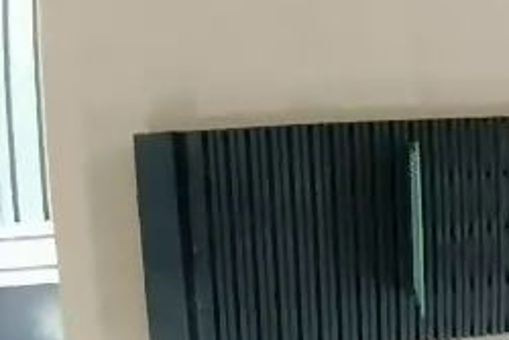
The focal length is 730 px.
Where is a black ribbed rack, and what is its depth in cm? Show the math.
Location: (330, 237)
Opposite edges: (418, 121), (434, 338)
Size in the image = √((434 − 418)² + (338 − 121)²) = 218 px
Real size ≈ 17.3 cm
Depth = focal length × real size / size in the image = 730 × 17.3 / 218 = 57.9 cm
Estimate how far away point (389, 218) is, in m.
0.554
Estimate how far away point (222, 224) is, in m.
0.538
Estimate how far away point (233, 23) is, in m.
0.543
